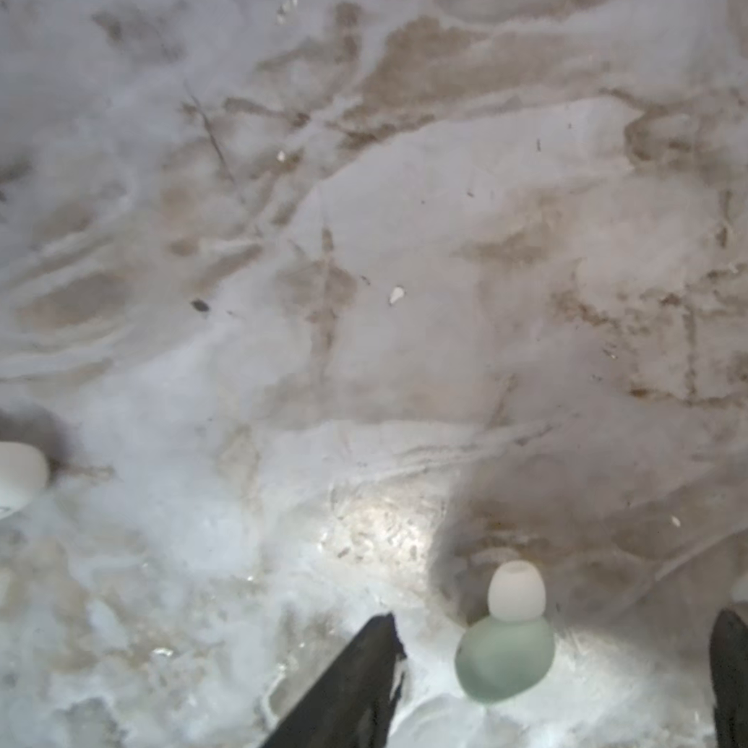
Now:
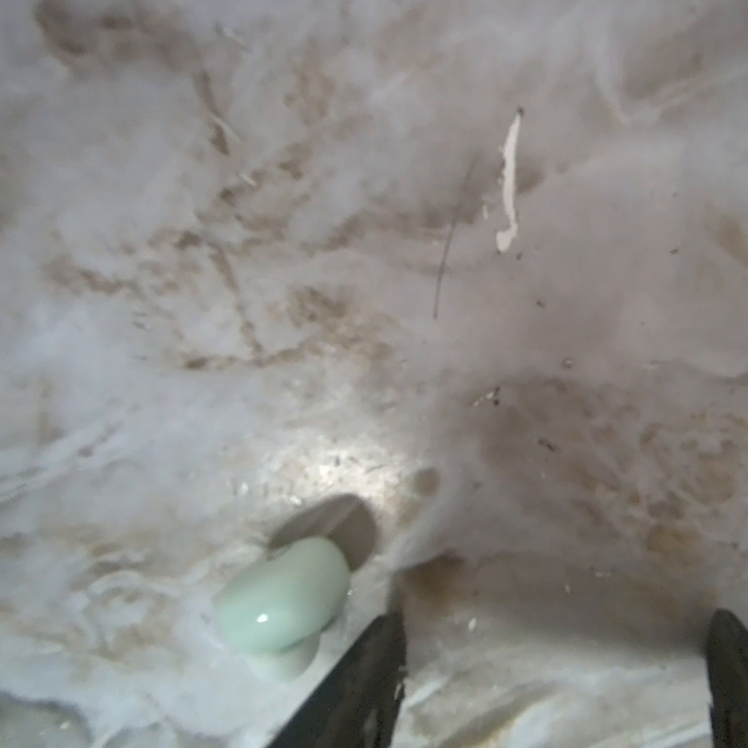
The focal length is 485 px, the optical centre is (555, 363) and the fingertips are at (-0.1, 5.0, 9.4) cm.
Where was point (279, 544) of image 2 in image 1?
[648, 556]
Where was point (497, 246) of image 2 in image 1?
out of view
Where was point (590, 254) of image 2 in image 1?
out of view
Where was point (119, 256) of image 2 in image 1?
[613, 300]
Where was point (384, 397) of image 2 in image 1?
out of view
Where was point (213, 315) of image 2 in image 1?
[668, 359]
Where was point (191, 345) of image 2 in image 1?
[641, 377]
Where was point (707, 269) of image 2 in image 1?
out of view
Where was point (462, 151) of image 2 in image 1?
out of view
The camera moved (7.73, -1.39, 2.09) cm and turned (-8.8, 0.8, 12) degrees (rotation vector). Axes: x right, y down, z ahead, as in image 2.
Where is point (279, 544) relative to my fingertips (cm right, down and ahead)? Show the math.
In image 1: (648, 556)
Lens distortion: small
Without the rotation = (648, 556) rotated by (8.8, -0.8, -12) degrees = (666, 453)
Disparity in x = 666 − 279 = 387 px
Pixels from centre = 666 − 555 = 111 px
Depth = (focal length × move right − pixels from centre × move ahead) ÷ disparity = (485 × 7.73 − 111 × 2.09) ÷ 387 = (3749.05 − 231.99) ÷ 387 = 3517.06 ÷ 387 = 9.1 cm
Right of the camera ≈ -5.2 cm
Down from the camera ≈ 3.2 cm
From the fingertips = (right, down, depth) − fingertips = (-5.2, 3.2, 9.1) − (-0.1, 5.0, 9.4) = (-5.1, -1.8, -0.3) cm
Would the fingertips close on that exact spot? no
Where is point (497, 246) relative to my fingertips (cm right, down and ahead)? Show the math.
In image 1: out of view, so can't triangulate
Estimated depth ≈ 7.8 cm
Right of the camera = (x − centre x) × depth ÷ focal length = (497 − 555) × 7.8 ÷ 485 = -0.9 cm
Down from the camera = (y − centre y) × depth ÷ focal length = (246 − 363) × 7.8 ÷ 485 = -1.9 cm
From the fingertips = (right, down, depth) − fingertips = (-0.9, -1.9, 7.8) − (-0.1, 5.0, 9.4) = (-0.8, -6.9, -1.6) cm
Would the fingertips close on that exact spot? no
